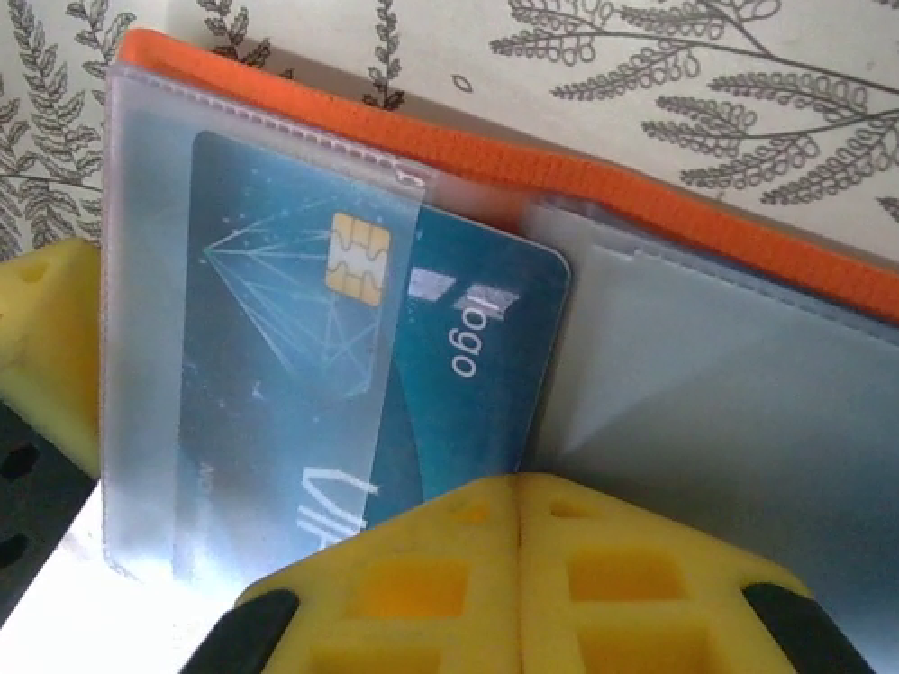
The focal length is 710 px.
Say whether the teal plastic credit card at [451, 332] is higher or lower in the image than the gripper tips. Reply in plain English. In the image, the teal plastic credit card at [451, 332] appears higher than the gripper tips.
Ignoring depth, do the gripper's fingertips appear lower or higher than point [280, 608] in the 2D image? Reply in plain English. In the 2D image, the gripper's fingertips appear higher than point [280, 608].
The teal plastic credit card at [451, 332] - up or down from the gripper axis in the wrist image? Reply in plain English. Up, toward the teal plastic credit card at [451, 332].
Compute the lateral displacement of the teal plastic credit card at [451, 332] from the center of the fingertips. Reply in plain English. Probably 0.8 centimeters to the left.
